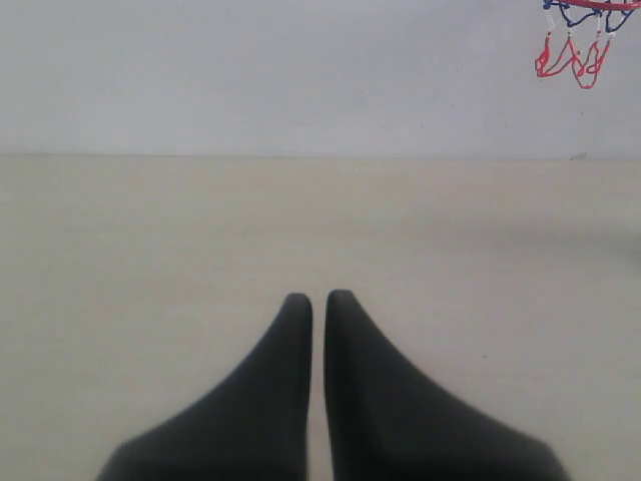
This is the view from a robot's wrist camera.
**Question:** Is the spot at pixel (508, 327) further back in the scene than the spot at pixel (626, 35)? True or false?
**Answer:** false

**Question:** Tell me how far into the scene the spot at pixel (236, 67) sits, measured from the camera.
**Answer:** Roughly 24.9 inches.

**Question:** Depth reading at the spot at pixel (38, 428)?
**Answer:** About 12.8 inches.

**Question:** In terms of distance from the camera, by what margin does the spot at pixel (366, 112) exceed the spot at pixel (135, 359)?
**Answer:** Just about 11.3 inches.

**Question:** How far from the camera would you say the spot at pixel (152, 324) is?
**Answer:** Roughly 16.0 inches from the viewpoint.

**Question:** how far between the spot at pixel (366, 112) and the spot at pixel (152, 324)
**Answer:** Around 15.6 inches.

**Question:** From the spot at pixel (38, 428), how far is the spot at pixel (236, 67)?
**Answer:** I get 18.0 inches.

